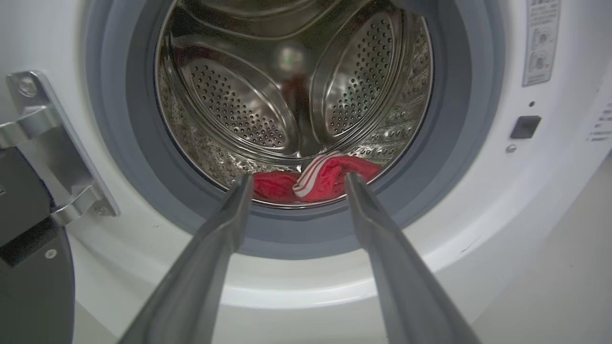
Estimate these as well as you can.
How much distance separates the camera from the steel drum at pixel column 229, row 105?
The depth at the steel drum at pixel column 229, row 105 is 58.6 cm.
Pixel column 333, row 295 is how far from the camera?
From where the picture was taken, pixel column 333, row 295 is about 33.0 cm away.
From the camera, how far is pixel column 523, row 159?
The image puts pixel column 523, row 159 at a depth of 23.2 cm.
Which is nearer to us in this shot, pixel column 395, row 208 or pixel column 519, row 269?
Of pixel column 395, row 208 and pixel column 519, row 269, the shallower in depth is pixel column 395, row 208.
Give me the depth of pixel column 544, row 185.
From where the picture was taken, pixel column 544, row 185 is about 22.8 cm away.
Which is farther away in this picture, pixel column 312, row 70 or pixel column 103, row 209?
Comparing how far pixel column 312, row 70 and pixel column 103, row 209 are from the camera, the farther is pixel column 312, row 70.
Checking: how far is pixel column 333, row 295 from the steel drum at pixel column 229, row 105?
Pixel column 333, row 295 and the steel drum at pixel column 229, row 105 sit about 47.5 cm from each other.
